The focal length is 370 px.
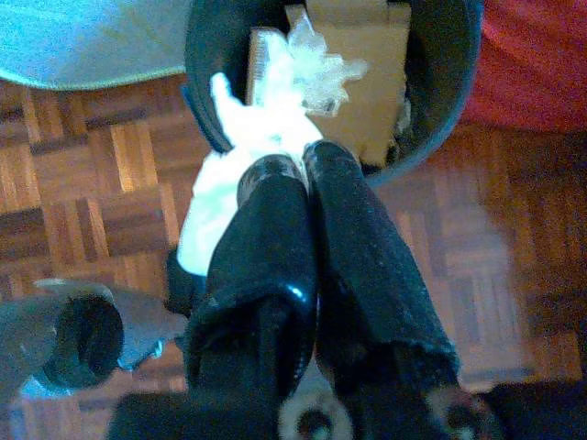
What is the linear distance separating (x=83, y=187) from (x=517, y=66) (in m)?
0.756

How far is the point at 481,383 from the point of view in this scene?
0.689 m

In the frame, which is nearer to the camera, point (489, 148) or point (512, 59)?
point (512, 59)

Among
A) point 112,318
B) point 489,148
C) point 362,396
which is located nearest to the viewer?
point 362,396

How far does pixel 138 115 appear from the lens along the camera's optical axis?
71.2 centimetres

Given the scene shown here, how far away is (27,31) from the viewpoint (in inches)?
19.32

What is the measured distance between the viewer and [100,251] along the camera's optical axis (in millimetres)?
732

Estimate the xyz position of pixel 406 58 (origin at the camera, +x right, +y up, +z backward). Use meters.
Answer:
(0.144, 0.202, -0.474)

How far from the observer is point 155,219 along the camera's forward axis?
721 millimetres

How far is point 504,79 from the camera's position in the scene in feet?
1.616

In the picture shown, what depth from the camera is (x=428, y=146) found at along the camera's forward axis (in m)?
0.410

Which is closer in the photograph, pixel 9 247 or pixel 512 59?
pixel 512 59

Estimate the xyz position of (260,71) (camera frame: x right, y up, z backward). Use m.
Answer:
(-0.044, 0.189, -0.485)

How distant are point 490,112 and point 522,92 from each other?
0.068 meters

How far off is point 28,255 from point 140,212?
254 mm

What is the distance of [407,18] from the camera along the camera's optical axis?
1.492ft

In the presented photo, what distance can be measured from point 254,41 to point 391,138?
8.68 inches
